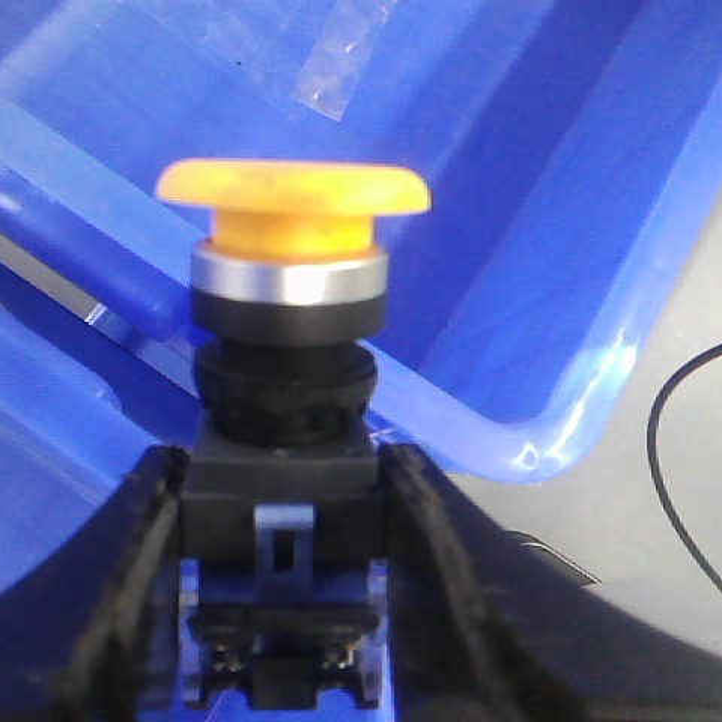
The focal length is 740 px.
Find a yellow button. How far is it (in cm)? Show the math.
Location: (282, 209)
Edge pixels: (291, 261), (294, 161)
Size in pixels = sqrt((294 - 291)**2 + (261 - 161)**2) = 100 px
Real size ~ 1.3 cm
Distance = focal length * real size / size in pixels = 740 * 1.3 / 100 = 9.6 cm
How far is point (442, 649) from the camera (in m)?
0.08
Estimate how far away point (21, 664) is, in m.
0.06
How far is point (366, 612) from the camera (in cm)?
10.5
